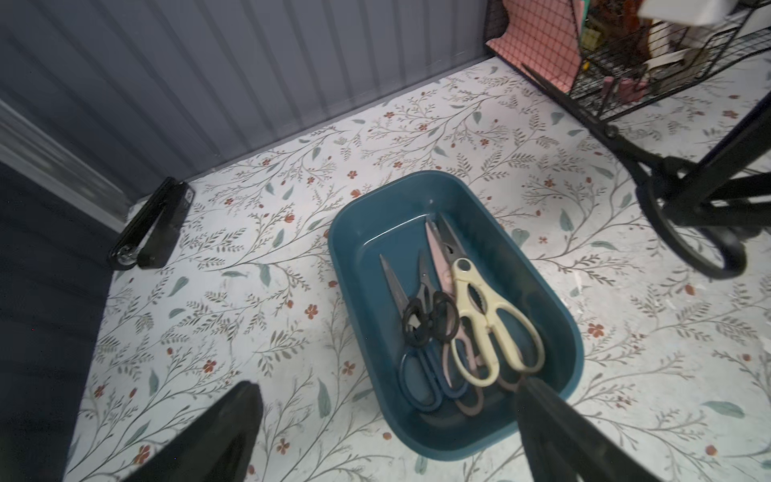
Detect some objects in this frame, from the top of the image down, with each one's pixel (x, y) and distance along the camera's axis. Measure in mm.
black wire basket: [620, 52]; 453 mm
teal plastic bin: [388, 221]; 351 mm
black stapler: [149, 240]; 398 mm
pink scissors: [442, 267]; 316 mm
blue handled scissors: [431, 313]; 269 mm
cream handled scissors: [484, 320]; 261 mm

